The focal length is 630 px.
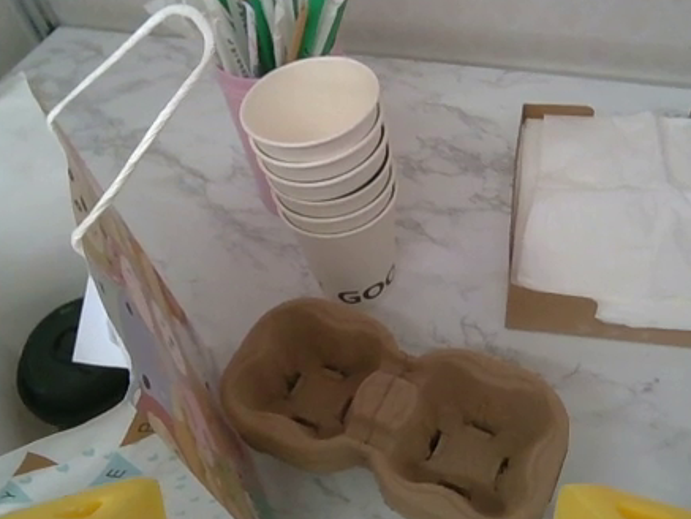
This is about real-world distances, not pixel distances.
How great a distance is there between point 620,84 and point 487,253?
26.5 cm

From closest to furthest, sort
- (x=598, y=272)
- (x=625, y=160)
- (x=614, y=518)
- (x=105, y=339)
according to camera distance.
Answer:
(x=614, y=518) < (x=105, y=339) < (x=598, y=272) < (x=625, y=160)

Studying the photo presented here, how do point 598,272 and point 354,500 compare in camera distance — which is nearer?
point 354,500

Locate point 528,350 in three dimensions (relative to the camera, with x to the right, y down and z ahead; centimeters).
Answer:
(13.9, 6.9, 46.9)

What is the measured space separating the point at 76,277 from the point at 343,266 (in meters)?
0.18

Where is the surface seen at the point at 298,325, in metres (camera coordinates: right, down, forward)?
(-0.033, 0.046, 0.436)

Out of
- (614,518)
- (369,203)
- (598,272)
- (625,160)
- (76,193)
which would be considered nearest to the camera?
(614,518)

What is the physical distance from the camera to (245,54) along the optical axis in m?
0.48

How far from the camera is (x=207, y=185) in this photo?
0.64 m

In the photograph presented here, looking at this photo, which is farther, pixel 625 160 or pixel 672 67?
pixel 672 67

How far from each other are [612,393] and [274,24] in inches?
13.92

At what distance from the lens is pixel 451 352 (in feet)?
1.29

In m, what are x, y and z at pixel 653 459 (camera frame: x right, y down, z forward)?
(0.203, 0.132, 0.403)

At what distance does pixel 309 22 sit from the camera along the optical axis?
44.4cm

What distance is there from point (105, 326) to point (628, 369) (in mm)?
371

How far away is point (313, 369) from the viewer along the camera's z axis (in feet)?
1.46

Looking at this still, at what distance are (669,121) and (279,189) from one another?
354 millimetres

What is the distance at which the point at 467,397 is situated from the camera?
15.55 inches

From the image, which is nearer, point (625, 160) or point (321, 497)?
point (321, 497)

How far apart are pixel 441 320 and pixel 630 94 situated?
333 millimetres

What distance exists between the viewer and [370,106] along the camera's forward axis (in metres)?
0.37

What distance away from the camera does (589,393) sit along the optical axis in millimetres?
439

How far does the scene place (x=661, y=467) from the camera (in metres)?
0.40
